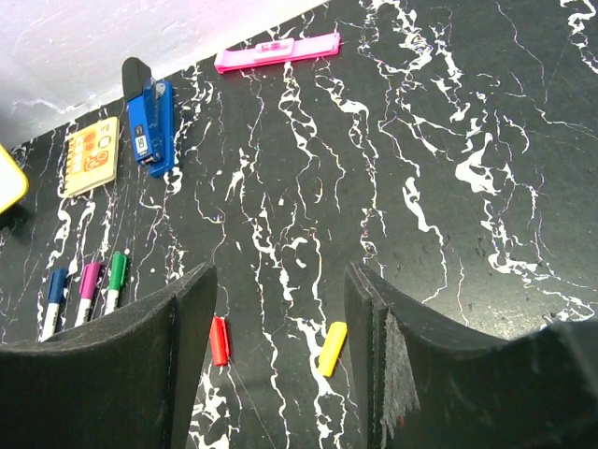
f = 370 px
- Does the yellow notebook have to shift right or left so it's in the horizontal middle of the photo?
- right
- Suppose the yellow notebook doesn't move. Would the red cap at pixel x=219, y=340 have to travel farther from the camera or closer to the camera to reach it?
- farther
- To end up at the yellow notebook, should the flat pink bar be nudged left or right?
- left
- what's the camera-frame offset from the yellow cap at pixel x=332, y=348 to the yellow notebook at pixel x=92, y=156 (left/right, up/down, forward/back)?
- left by 0.298 metres, up by 0.186 metres and forward by 0.200 metres
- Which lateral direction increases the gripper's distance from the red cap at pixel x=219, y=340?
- right
